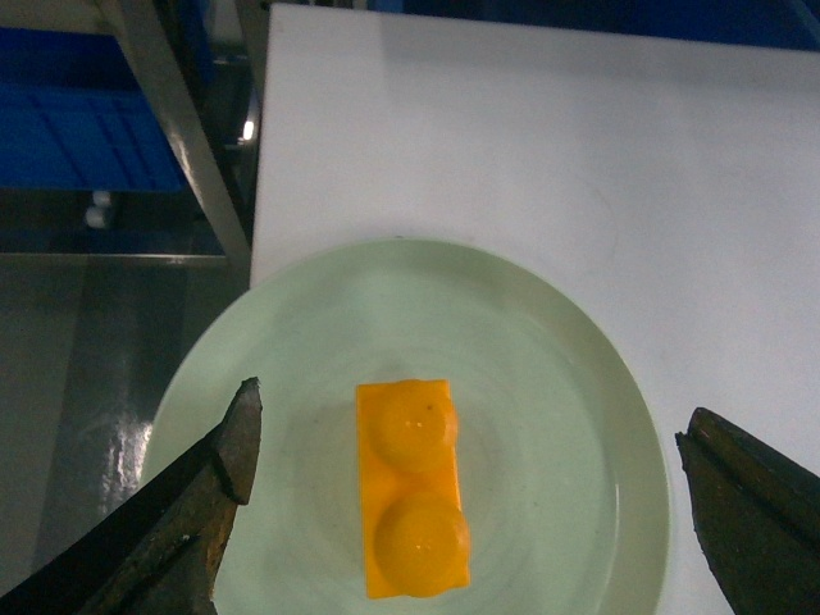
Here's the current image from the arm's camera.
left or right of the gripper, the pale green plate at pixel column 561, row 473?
Confirmed: right.
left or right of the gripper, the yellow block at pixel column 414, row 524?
Confirmed: left.
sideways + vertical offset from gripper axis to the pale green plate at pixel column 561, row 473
You'd move 1.7 inches right and 3.2 inches down.
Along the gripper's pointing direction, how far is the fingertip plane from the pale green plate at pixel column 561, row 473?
I'd say 2.6 inches.
